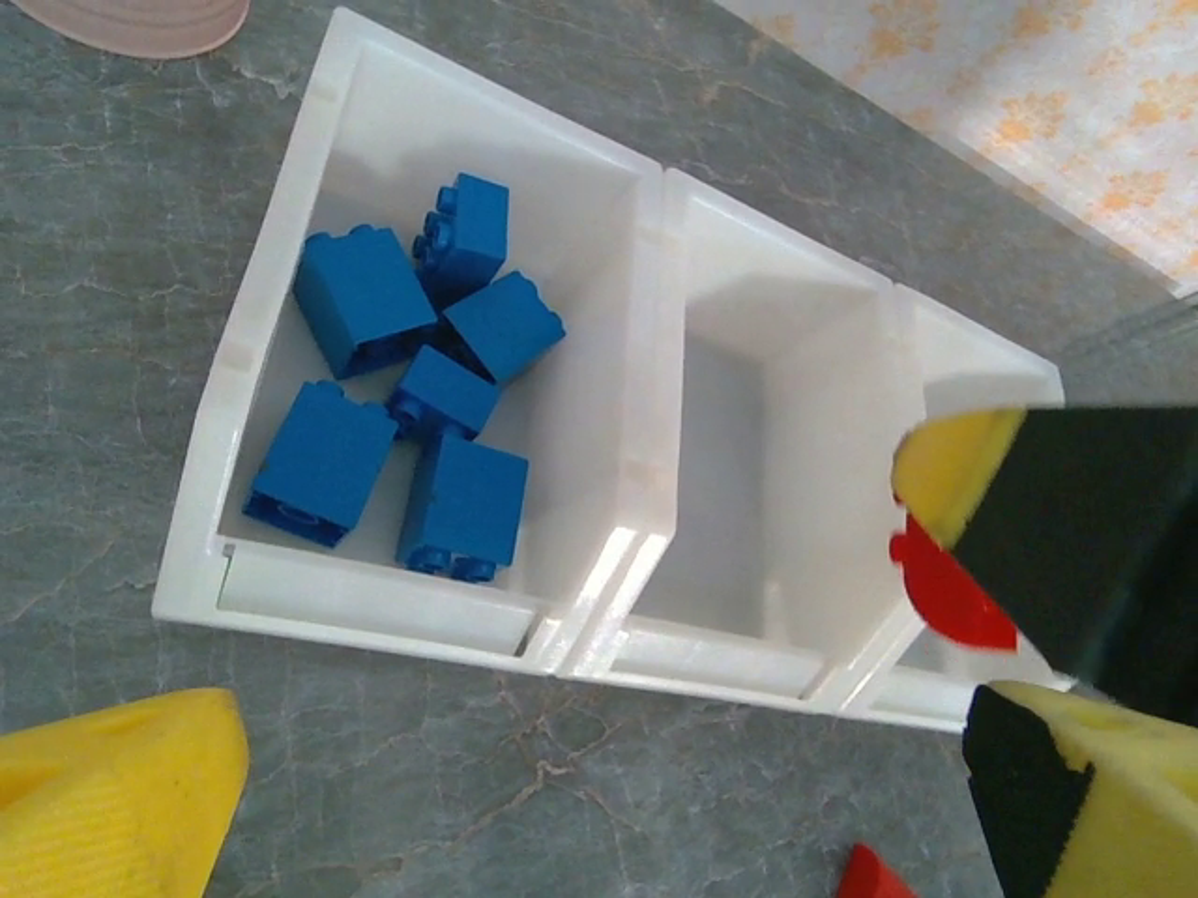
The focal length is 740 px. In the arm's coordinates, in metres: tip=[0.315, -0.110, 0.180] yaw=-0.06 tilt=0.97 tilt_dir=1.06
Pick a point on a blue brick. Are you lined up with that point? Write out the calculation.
Blue brick: at (459, 532)
Going straight down, the gripper lands at: (319, 739)
Error right in the picture ~ 0.029 m
Error up in the picture ~ 0.062 m
Picture right, in the arm's axes = (cos(yaw), sin(yaw)) = (cos(-0.06), sin(-0.06)) = (0.998, -0.060)
Picture up, in the arm's axes = (-sin(yaw), cos(yaw)) = (0.060, 0.998)
Move = error right * picture right + error up * picture up = 0.029 * (0.998, -0.060) + 0.062 * (0.060, 0.998) = (0.033, 0.060) m
Target = tip + move = (0.315, -0.110) + (0.033, 0.060) = (0.348, -0.050) m
Distance to move = sqrt(0.033**2 + 0.060**2) = 0.068 m
Lined up (within 0.02 m)? 0.068 >= 0.02, so no
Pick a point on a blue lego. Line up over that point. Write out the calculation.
Blue lego: at (330, 448)
Going straight down, the gripper lands at: (319, 739)
Error right in the picture ~ -0.014 m
Error up in the picture ~ 0.082 m
Picture right, in the arm's axes = (cos(yaw), sin(yaw)) = (cos(-0.06), sin(-0.06)) = (0.998, -0.060)
Picture up, in the arm's axes = (-sin(yaw), cos(yaw)) = (0.060, 0.998)
Move = error right * picture right + error up * picture up = -0.014 * (0.998, -0.060) + 0.082 * (0.060, 0.998) = (-0.009, 0.083) m
Target = tip + move = (0.315, -0.110) + (-0.009, 0.083) = (0.306, -0.027) m
Distance to move = sqrt((-0.009)**2 + 0.083**2) = 0.083 m
Lined up already (within 0.02 m)? 0.083 >= 0.02, so no
